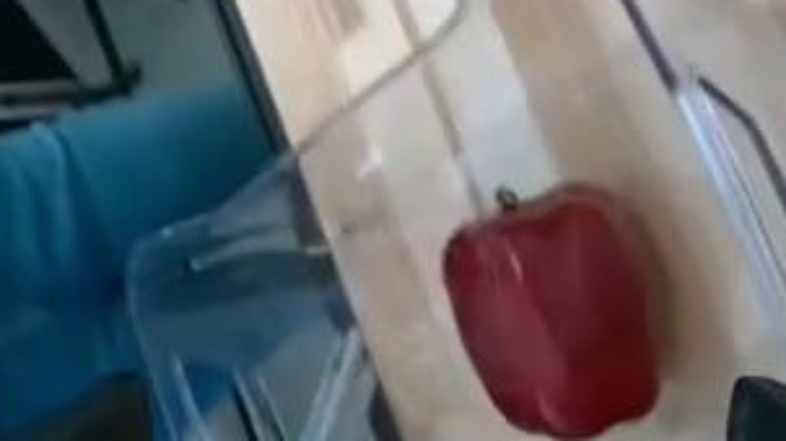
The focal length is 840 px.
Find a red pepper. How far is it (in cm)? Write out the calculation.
Position in the image: (556, 307)
Opposite edges: (535, 200), (573, 439)
Size in pixels = √((573 − 535)² + (439 − 200)²) = 242 px
Actual size ≈ 7.5 cm
Depth = focal length × actual size / size in pixels = 840 × 7.5 / 242 = 26.0 cm
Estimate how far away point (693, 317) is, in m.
0.282
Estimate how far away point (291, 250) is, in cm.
38.2
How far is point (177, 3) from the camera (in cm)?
197.7
